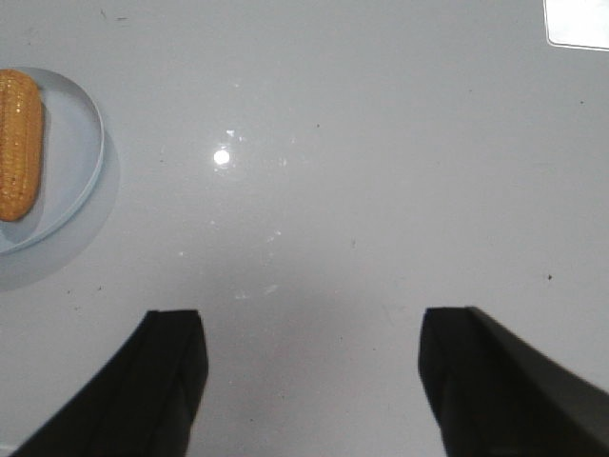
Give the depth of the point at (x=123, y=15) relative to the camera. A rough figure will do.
48 centimetres
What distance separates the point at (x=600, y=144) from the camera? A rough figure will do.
41 centimetres
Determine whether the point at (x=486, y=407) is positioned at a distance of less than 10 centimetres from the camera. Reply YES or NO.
YES
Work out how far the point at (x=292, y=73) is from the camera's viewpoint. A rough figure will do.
44 centimetres
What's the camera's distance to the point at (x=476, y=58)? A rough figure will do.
45 centimetres
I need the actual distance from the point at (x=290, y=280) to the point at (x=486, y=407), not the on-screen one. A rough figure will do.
28 centimetres
